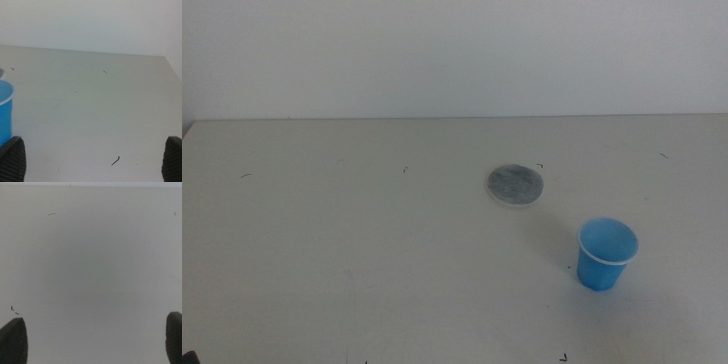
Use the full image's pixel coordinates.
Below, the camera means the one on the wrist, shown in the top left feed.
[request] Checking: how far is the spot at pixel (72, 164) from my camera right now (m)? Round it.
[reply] 0.30 m
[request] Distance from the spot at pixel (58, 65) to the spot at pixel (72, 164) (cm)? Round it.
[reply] 30 cm
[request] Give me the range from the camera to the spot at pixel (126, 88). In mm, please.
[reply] 484 mm
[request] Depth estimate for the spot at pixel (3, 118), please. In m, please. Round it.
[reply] 0.29 m
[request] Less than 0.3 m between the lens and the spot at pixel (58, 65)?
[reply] No
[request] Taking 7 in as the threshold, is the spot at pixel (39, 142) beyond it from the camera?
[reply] Yes
